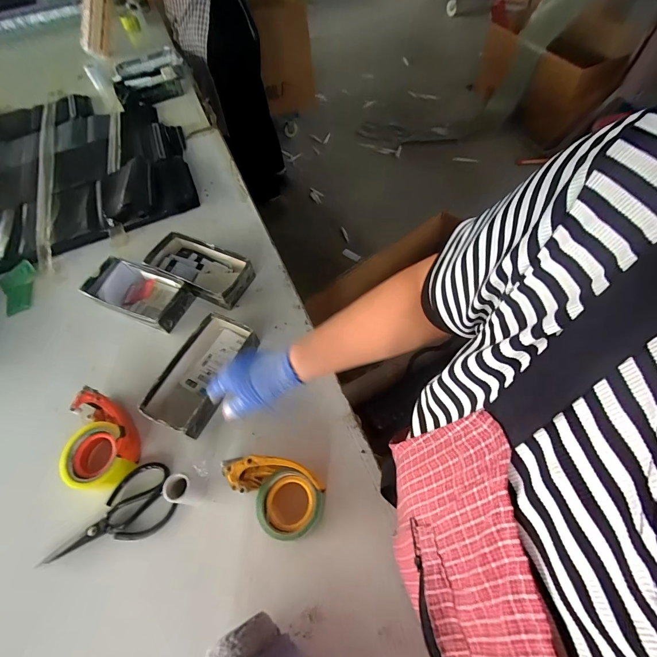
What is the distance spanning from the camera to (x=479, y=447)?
22.0 cm

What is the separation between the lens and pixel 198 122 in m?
1.182

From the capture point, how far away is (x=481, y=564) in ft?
0.695

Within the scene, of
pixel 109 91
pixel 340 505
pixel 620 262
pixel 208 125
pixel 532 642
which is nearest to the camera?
pixel 620 262

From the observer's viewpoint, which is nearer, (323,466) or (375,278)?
(323,466)

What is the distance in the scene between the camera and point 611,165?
0.165m

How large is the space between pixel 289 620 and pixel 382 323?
0.420 metres

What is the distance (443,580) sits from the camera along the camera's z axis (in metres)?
0.243

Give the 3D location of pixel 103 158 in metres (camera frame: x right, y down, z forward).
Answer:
(-0.676, -0.511, 1.021)

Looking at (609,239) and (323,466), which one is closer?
(609,239)

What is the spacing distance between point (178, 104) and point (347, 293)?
93.4cm

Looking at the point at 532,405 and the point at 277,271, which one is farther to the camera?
the point at 277,271

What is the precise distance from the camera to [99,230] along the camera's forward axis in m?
0.873

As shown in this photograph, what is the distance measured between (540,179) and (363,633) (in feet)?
1.832

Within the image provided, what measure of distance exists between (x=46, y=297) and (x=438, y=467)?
948 millimetres

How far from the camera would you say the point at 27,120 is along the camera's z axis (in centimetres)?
118.6

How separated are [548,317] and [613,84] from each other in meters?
2.799

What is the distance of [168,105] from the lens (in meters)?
1.252

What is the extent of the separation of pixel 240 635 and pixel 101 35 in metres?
2.176

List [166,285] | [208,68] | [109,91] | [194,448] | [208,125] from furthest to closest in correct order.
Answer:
1. [208,68]
2. [109,91]
3. [208,125]
4. [166,285]
5. [194,448]

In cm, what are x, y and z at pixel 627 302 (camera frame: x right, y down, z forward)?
(13.6, -1.2, 15.5)

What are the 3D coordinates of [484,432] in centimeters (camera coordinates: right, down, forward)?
(9.9, 6.6, 21.6)

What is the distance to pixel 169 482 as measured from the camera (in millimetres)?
506
